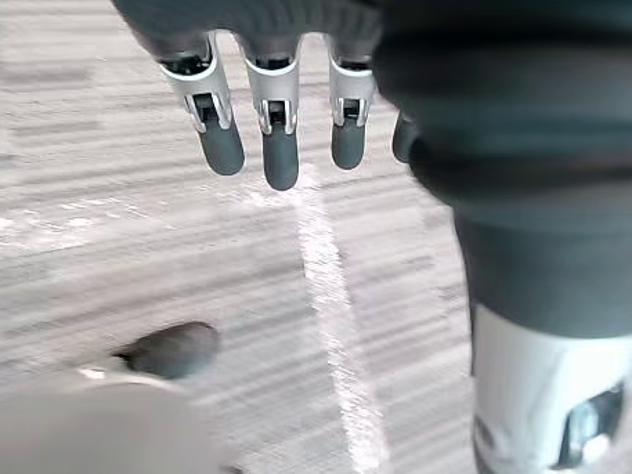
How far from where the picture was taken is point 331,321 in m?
0.594

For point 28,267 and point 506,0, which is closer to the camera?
point 506,0

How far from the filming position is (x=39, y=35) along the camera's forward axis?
519mm

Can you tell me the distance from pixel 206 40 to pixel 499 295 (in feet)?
0.324

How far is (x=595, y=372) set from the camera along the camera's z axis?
6.1cm

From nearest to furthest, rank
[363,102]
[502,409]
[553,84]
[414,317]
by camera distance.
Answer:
1. [553,84]
2. [502,409]
3. [363,102]
4. [414,317]

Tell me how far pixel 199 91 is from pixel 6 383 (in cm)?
49.4

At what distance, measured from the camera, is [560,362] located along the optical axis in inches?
2.42

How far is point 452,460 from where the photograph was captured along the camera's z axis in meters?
0.627

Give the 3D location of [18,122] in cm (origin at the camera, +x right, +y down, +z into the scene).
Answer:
(-35.6, -13.8, 49.9)

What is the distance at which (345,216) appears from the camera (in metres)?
0.622

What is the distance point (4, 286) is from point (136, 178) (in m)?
0.190

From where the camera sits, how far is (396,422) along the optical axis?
1.988 ft

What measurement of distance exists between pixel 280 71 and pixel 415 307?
0.557 meters

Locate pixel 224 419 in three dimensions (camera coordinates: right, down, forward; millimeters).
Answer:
(-115, 234, 532)

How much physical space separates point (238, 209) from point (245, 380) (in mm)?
229

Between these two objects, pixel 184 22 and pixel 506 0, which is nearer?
pixel 506 0

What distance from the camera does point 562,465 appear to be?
0.075 m

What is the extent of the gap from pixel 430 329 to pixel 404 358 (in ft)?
0.209

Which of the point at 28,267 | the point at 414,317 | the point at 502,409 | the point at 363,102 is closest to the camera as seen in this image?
the point at 502,409

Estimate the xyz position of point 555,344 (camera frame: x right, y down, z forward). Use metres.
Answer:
(0.035, 0.016, 0.061)

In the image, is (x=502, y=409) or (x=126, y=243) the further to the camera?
(x=126, y=243)

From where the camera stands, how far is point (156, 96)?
1.826ft
